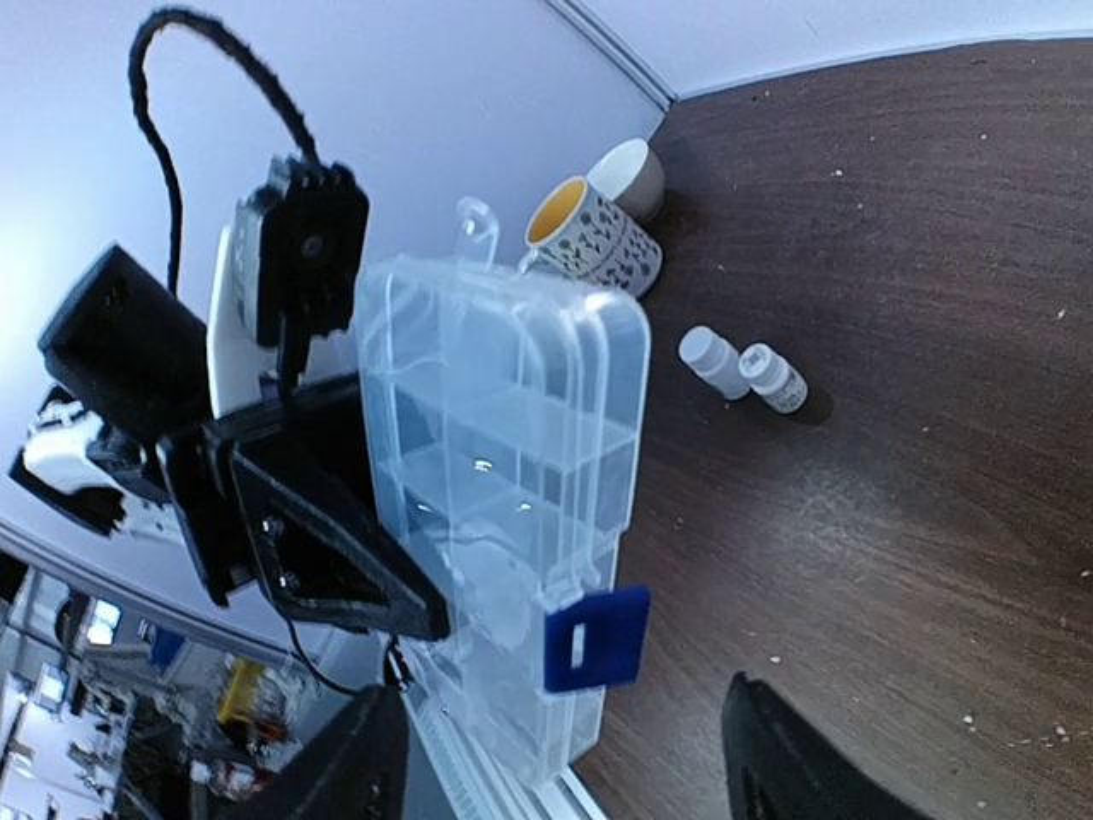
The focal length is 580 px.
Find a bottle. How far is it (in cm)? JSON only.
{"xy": [707, 354], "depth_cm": 39.2}
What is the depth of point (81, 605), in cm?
63.2
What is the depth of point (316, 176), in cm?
14.0
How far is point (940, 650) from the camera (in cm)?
23.1
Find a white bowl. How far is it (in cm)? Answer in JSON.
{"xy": [627, 175], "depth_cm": 62.2}
